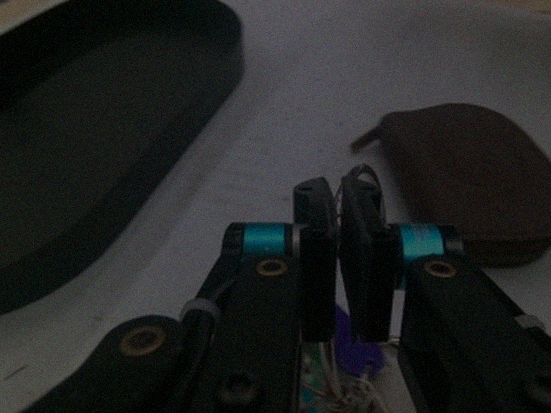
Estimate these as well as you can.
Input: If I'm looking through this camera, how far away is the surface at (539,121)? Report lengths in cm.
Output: 26.9
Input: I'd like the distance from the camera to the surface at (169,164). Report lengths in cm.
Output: 22.9
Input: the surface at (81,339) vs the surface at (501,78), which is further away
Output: surface at (501,78)
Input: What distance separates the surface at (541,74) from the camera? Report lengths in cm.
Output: 31.0
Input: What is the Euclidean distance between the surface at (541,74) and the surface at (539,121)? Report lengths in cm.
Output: 7.2
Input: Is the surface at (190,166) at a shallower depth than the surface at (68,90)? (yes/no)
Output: Yes
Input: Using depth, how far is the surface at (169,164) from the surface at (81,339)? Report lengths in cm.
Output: 10.5
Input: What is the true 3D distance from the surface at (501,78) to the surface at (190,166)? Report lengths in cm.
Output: 26.8
